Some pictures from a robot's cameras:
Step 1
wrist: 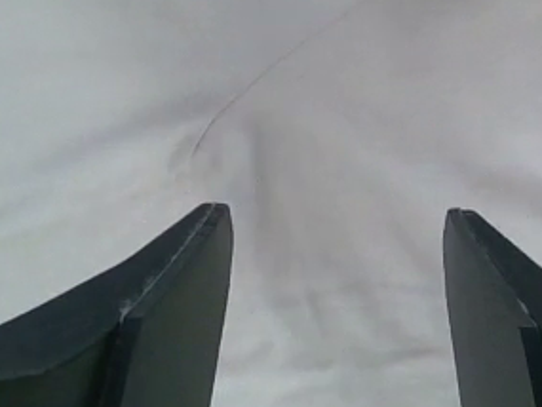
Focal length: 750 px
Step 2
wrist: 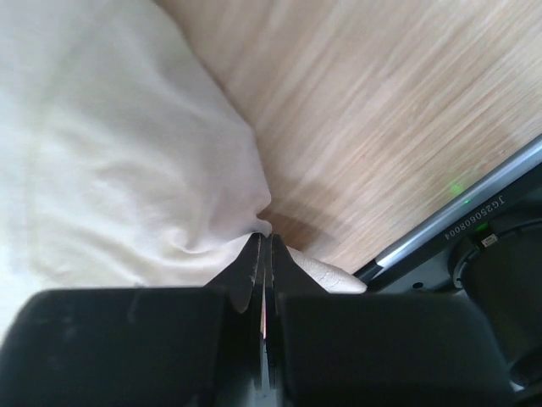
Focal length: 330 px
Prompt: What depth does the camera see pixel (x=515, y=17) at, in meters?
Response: approx. 0.113m

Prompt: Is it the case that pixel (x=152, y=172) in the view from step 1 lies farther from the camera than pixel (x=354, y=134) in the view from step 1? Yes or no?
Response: yes

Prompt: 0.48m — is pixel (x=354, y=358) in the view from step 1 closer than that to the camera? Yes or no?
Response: yes

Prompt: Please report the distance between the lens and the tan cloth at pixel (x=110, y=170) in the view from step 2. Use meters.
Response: approx. 0.154m

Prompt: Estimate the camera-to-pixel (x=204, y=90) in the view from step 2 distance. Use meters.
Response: approx. 0.128m

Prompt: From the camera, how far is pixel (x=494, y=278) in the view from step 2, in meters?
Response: approx. 0.154m

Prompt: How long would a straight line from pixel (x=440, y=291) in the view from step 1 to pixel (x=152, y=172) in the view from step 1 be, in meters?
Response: approx. 0.128m

